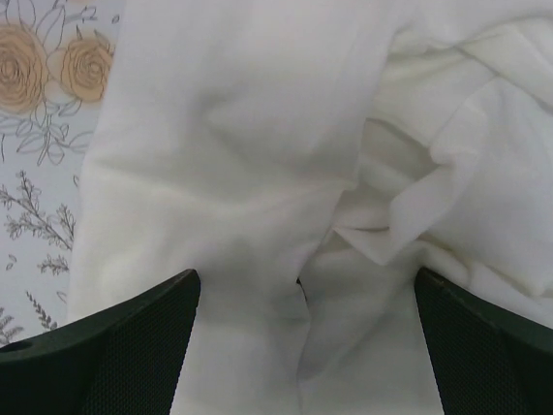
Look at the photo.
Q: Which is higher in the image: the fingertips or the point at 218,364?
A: the fingertips
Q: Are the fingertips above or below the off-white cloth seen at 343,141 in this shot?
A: below
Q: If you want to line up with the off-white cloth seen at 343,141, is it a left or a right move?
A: right
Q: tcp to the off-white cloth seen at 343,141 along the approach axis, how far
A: 3.1 centimeters
